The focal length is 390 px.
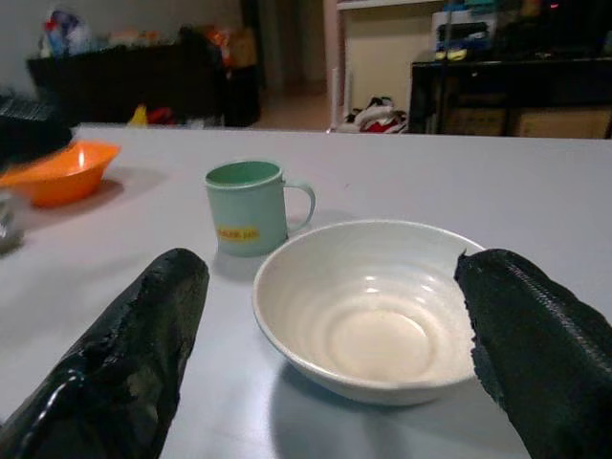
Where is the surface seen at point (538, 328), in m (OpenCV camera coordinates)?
(0.042, 0.019, 0.070)

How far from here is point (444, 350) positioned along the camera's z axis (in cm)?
24.3

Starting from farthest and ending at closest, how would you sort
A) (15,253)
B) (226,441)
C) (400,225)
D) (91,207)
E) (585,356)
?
(91,207) > (15,253) > (400,225) > (226,441) > (585,356)

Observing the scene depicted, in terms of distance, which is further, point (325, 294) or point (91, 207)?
point (91, 207)

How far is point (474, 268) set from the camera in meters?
0.09

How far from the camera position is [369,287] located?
29.4 cm

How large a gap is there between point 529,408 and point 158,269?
78 mm

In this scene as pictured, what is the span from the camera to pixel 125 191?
0.55 m

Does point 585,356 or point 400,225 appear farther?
point 400,225

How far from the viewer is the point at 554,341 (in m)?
0.07

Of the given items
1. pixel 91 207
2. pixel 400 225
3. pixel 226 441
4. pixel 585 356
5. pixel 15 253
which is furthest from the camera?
pixel 91 207

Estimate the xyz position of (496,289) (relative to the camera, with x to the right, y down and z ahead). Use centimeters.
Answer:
(4.1, 1.4, 8.3)

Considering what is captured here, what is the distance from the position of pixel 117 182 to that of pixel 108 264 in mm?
246

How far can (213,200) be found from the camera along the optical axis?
0.35 m

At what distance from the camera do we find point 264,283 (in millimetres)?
256

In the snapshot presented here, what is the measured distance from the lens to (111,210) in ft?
1.62

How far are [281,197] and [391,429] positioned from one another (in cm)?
22.7

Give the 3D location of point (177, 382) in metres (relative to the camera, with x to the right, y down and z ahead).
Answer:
(-0.026, 0.031, 0.078)

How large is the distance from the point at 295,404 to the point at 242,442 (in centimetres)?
3.6

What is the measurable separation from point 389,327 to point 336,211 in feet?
0.61

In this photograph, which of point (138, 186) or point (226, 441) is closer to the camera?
point (226, 441)

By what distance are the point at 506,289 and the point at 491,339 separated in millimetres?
13

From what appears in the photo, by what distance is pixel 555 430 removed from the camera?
6.6cm
